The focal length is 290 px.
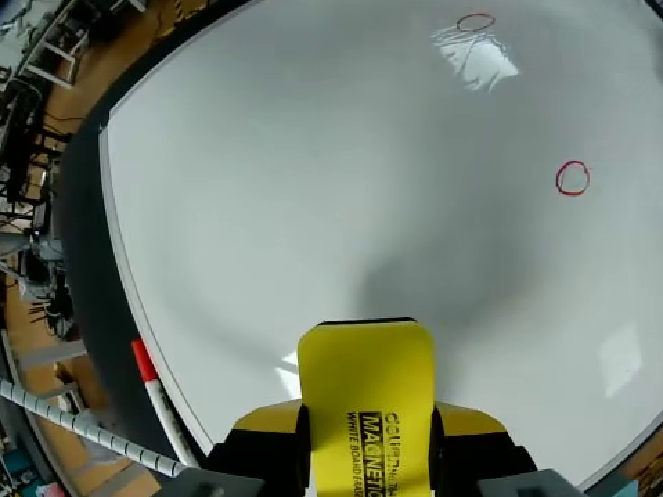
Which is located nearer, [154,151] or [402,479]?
[402,479]

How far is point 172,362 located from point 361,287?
0.546ft

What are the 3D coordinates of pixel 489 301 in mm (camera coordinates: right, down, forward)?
(96, 31, 158)

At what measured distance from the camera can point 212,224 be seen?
20.1 cm

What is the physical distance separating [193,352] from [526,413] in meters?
0.249

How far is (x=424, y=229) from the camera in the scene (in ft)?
0.558

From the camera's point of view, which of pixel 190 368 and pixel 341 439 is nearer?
pixel 341 439

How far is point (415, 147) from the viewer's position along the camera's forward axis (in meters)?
0.176

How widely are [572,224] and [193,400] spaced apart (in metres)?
0.314

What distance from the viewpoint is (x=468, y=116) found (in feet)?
0.559

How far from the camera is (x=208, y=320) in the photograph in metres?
0.195

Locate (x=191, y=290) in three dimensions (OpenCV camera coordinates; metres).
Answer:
(-0.106, 0.028, 0.200)

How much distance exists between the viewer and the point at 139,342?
8.14 inches

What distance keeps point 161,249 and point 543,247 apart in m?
0.281

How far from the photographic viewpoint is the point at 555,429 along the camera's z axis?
13.5 centimetres

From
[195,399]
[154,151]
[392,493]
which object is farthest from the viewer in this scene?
[154,151]

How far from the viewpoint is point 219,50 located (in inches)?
8.72

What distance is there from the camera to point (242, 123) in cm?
20.4

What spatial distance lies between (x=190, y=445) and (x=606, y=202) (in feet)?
1.321

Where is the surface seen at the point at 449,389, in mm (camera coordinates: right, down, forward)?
(73, 88, 157)

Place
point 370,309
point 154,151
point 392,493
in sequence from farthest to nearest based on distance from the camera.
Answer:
1. point 154,151
2. point 370,309
3. point 392,493
